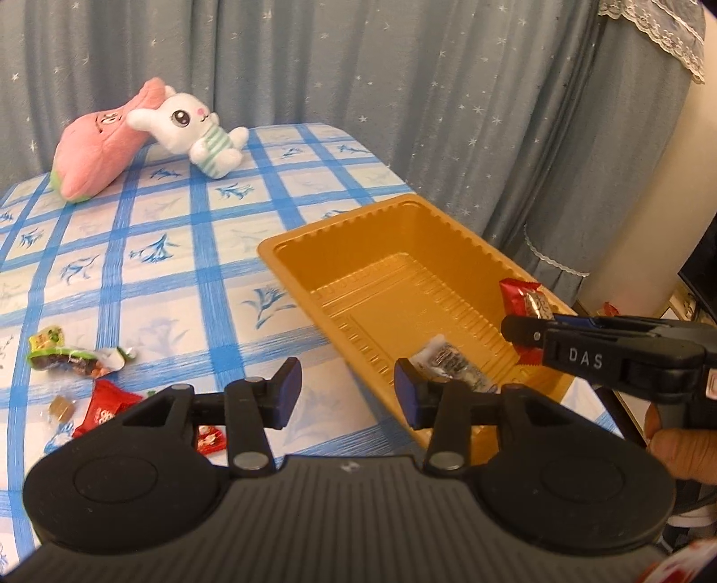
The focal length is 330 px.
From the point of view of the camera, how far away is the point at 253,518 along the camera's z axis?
0.044 meters

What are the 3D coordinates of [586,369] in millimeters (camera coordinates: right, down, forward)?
(112, 40, 126)

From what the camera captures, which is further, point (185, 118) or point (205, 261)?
point (185, 118)

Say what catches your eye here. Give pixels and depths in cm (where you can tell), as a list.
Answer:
- clear-wrapped snack (453,363)
- green packet (67,357): 21.3 cm
- red packet (108,406): 19.7 cm
- gold plastic tray (381,233): 38.1 cm
- pink plush (99,144): 36.2 cm
- white rabbit plush (193,130): 41.0 cm

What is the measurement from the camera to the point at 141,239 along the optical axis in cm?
36.7

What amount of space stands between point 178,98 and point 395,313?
43.5 centimetres

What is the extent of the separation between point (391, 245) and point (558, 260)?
1.080 meters

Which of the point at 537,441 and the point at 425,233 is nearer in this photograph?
the point at 537,441

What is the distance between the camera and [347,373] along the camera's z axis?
0.943ft

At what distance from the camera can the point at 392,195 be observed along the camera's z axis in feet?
1.664

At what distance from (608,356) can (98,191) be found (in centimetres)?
62.5

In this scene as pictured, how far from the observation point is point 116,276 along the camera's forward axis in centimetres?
31.9

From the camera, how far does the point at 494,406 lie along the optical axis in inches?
3.45

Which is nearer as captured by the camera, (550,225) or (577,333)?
(577,333)

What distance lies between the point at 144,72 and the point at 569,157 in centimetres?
128.7

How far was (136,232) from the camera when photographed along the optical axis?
37.4cm

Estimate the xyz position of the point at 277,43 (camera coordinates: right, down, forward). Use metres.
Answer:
(-0.151, -0.506, 0.560)

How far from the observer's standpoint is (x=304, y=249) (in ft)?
1.048
